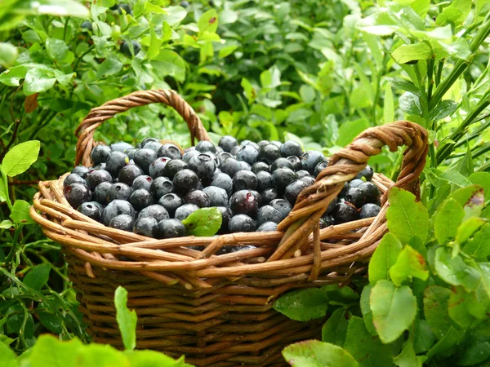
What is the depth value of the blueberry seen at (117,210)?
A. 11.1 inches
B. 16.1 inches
A.

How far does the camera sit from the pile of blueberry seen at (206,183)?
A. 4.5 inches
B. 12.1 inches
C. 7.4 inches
B.

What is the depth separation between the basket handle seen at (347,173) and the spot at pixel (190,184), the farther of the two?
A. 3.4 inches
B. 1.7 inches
B.

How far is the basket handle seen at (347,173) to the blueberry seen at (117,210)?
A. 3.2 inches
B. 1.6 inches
A.

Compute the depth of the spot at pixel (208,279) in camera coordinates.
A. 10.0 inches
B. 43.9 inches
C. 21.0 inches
A.

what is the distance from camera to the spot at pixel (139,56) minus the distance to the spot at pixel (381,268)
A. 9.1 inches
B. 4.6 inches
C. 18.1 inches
B.

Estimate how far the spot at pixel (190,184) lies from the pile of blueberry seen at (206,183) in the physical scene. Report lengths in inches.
0.6 inches

